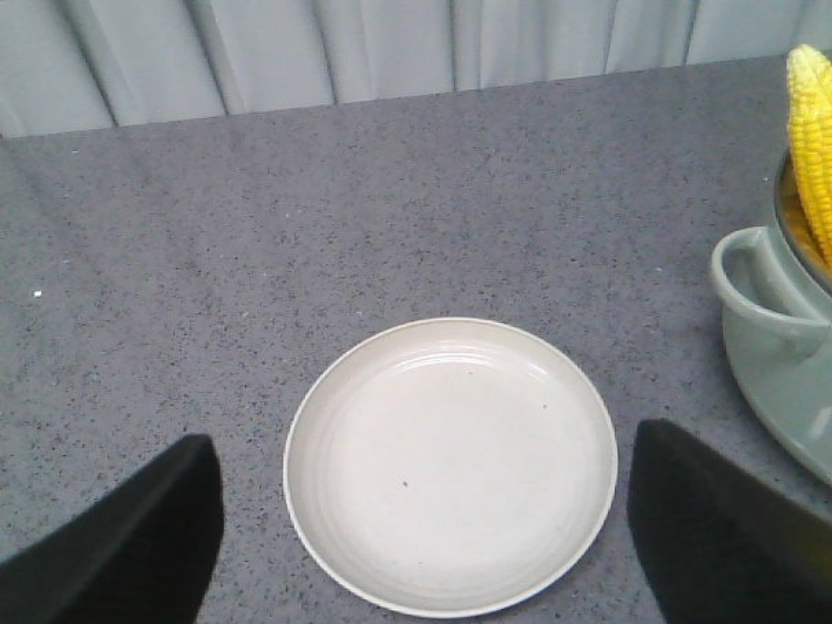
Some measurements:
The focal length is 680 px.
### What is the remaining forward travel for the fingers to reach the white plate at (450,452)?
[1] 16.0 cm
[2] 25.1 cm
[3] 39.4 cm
[2] 25.1 cm

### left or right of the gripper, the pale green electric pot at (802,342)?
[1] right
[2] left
[1] right

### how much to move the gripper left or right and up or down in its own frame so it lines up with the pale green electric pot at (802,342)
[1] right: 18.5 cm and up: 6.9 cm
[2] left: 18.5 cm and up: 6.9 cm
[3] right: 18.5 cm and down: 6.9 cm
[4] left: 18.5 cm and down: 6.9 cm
[3] right: 18.5 cm and down: 6.9 cm

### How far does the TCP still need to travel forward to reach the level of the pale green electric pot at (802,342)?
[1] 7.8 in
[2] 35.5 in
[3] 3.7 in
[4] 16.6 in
[1] 7.8 in

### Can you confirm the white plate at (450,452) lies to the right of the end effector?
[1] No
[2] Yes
[2] Yes

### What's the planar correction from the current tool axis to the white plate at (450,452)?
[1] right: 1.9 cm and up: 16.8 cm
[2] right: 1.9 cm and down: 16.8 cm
[2] right: 1.9 cm and down: 16.8 cm

